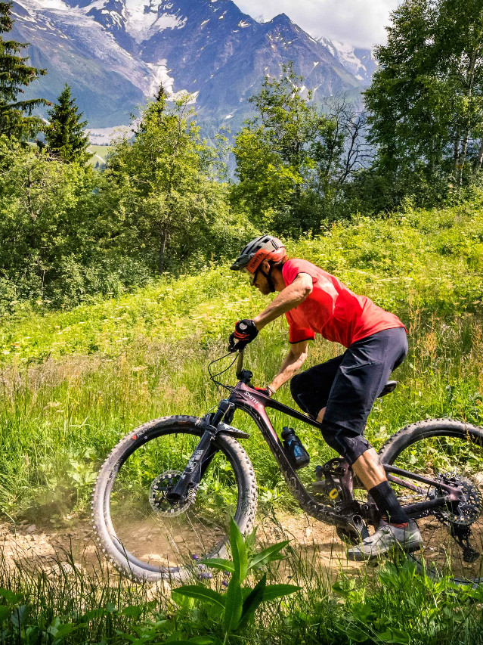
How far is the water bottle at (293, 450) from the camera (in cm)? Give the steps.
Edges: (284, 427), (304, 467)
Actual size ≈ 32.8 cm
Size in pixels = √((304 − 284)² + (467 − 427)²) = 45 px
Focal length ≈ 470 px
Depth = focal length × actual size ÷ size in pixels = 470 × 32.8 ÷ 45 = 342.6 cm
